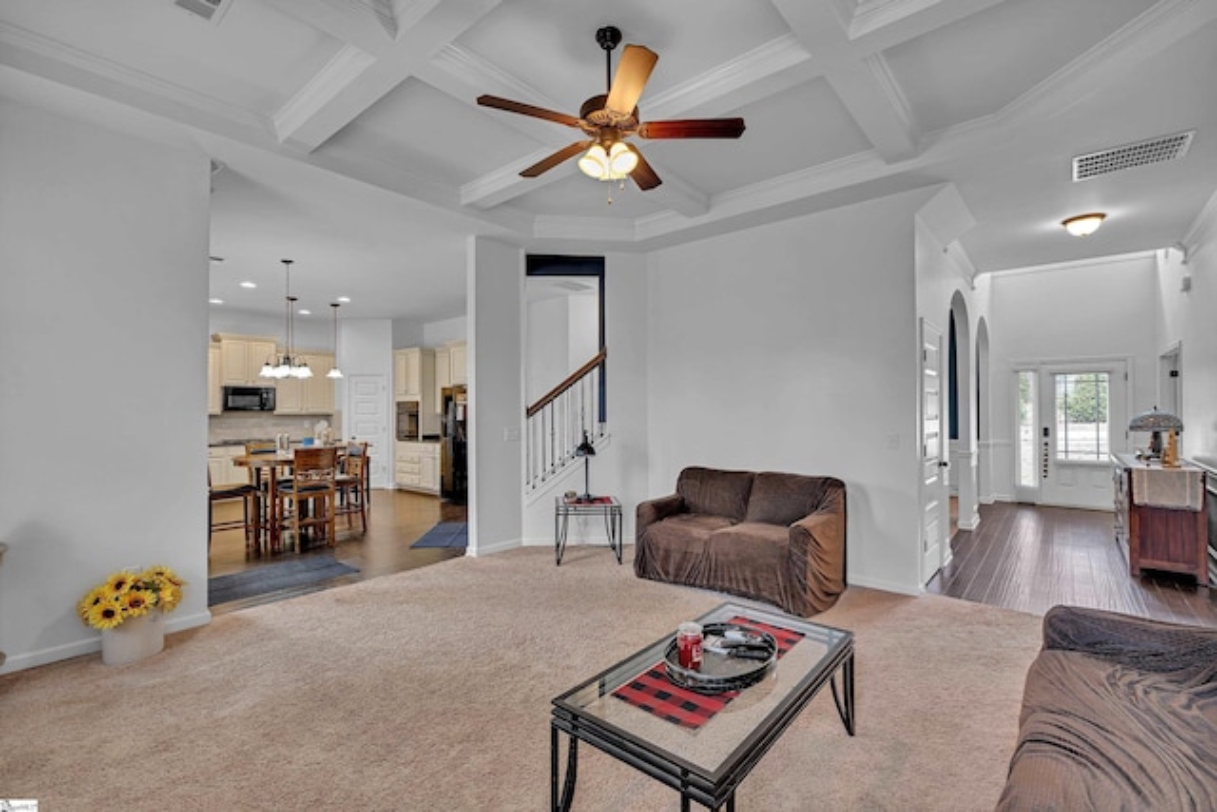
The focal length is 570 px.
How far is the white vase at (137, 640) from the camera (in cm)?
300.4
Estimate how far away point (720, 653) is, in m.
2.004
